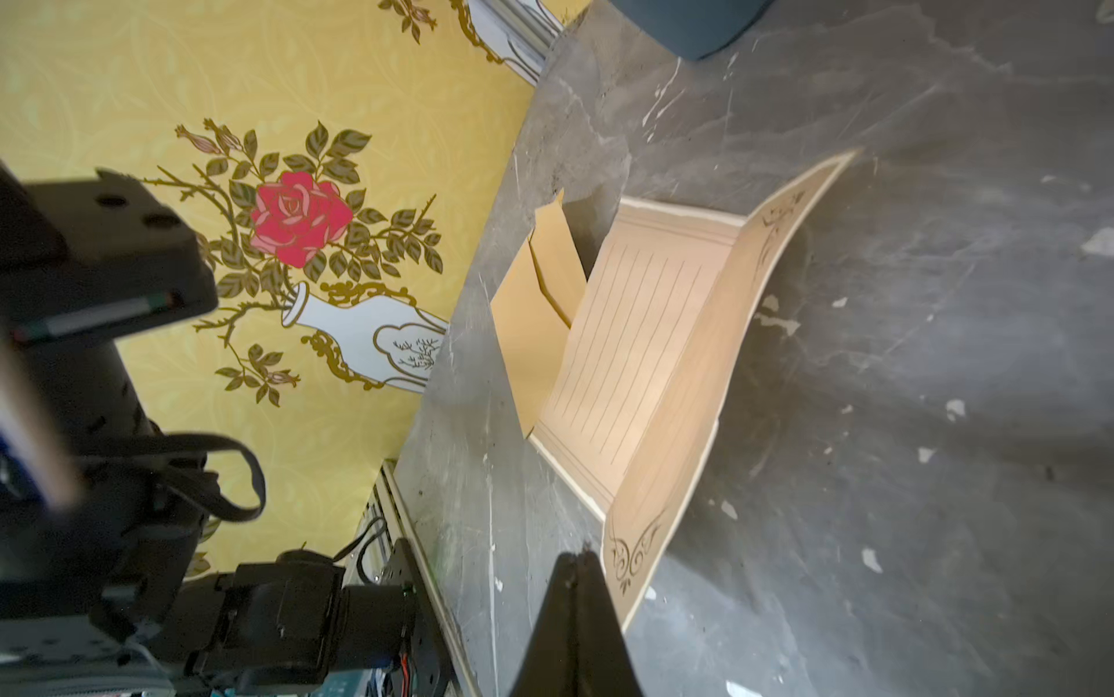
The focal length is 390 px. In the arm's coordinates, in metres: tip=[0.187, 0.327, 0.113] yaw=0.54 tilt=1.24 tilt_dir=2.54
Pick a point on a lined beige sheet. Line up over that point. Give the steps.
Lined beige sheet: pixel (667, 245)
Where the gripper would land: (786, 596)
Offset right in the image ≈ -0.018 m
Offset up in the image ≈ 0.188 m
Image right, in the arm's axes = (cos(yaw), sin(yaw)) = (cos(0.54), sin(0.54)) = (0.858, 0.514)
Image up, in the arm's axes = (-sin(yaw), cos(yaw)) = (-0.514, 0.858)
Move = offset right × image right + offset up × image up = -0.018 × (0.858, 0.514) + 0.188 × (-0.514, 0.858) = (-0.112, 0.152) m
New position = tip + move = (0.187, 0.327) + (-0.112, 0.152) = (0.075, 0.479) m
Distance to move = √((-0.112)² + 0.152²) = 0.189 m
Lined up to begin with (within 0.02 m)? 0.189 ≥ 0.02, so no
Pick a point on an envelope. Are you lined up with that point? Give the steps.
Envelope: pixel (539, 294)
Where the gripper would land: (786, 596)
Offset right in the image ≈ -0.162 m
Offset up in the image ≈ 0.243 m
Image right, in the arm's axes = (cos(yaw), sin(yaw)) = (cos(0.54), sin(0.54)) = (0.858, 0.514)
Image up, in the arm's axes = (-sin(yaw), cos(yaw)) = (-0.514, 0.858)
Move = offset right × image right + offset up × image up = -0.162 × (0.858, 0.514) + 0.243 × (-0.514, 0.858) = (-0.264, 0.125) m
New position = tip + move = (0.187, 0.327) + (-0.264, 0.125) = (-0.077, 0.452) m
Distance to move = √((-0.264)² + 0.125²) = 0.292 m
Lined up (within 0.02 m)? 0.292 ≥ 0.02, so no
